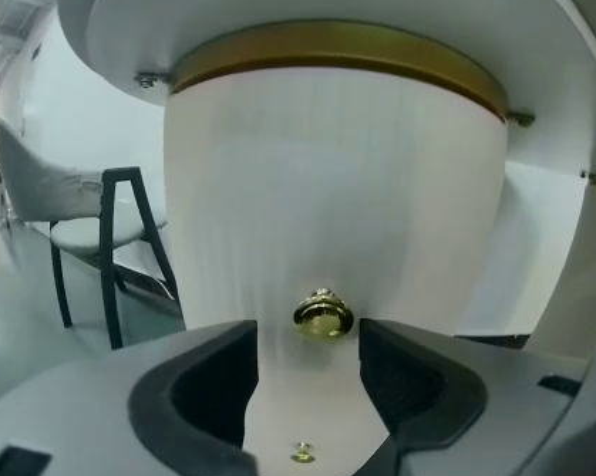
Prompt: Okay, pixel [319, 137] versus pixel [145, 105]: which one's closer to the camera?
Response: pixel [319, 137]

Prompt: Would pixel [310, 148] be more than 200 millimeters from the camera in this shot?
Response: Nope.

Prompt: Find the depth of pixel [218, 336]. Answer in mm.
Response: 77

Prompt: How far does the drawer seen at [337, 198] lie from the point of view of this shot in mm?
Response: 97

